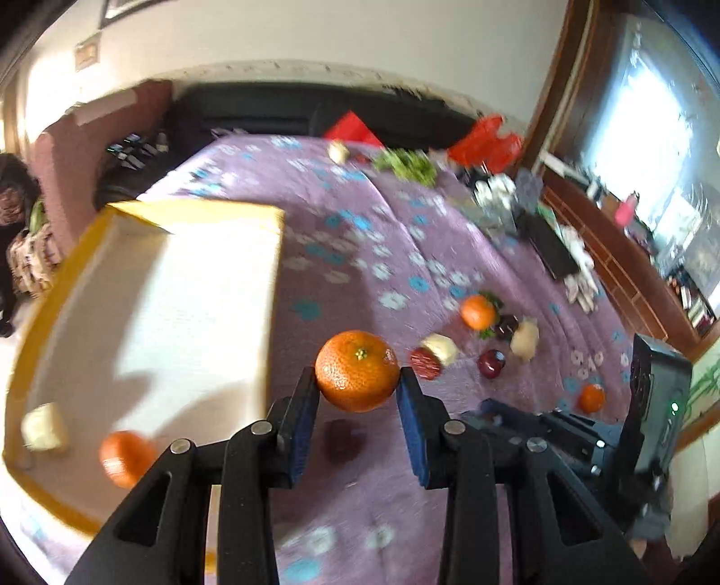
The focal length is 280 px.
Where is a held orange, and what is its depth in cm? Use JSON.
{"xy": [358, 371], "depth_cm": 10.2}
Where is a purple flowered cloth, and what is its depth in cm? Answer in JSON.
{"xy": [360, 252], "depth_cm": 31.8}
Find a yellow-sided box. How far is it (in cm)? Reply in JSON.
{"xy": [149, 315], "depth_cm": 19.6}
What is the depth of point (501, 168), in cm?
105.7
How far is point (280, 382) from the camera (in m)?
0.197
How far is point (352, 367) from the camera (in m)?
0.102
